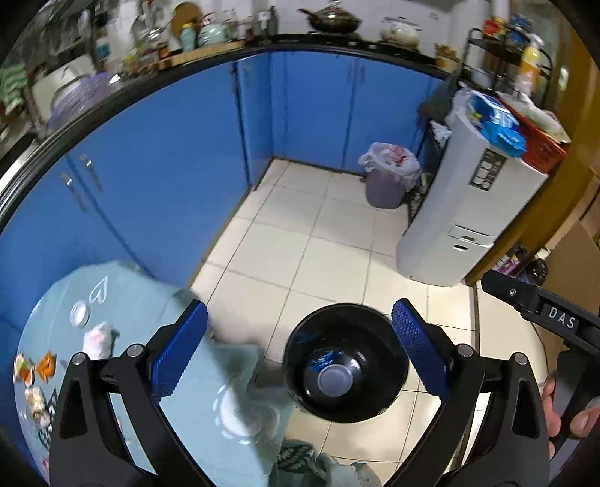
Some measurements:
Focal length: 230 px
- I'm checking: the blue snack wrapper at <323, 358> further than 380 mm from the camera?
1. No 2. Yes
- 2.
- how far the pale cup at <335, 380> from the tiled floor at <300, 240>
1. 1409 mm 2. 684 mm
- 2.
- Estimate the distance between the camera and the tiled floor at <300, 240>.
1. 1542 mm 2. 3176 mm 3. 2213 mm 4. 1074 mm
- 4.
- Distance to point <190, 124> exceeds distance to the pale cup at <335, 380> by how much?
1. 91 mm 2. 138 mm 3. 210 mm 4. 319 mm
- 2.
- How much farther into the scene does the teal-clothed table at <150, 300> lie than point <260, 420>?
1. 53 mm 2. 89 mm
- 1.
- how far away is point <210, 190> from the camera in this shot
1. 3082 mm 2. 879 mm 3. 2028 mm 4. 1335 mm
- 2.
- How far away does the black bin at <346, 362> sit from the point where this was shot?
1. 967 mm 2. 1803 mm 3. 3364 mm 4. 518 mm
- 4.
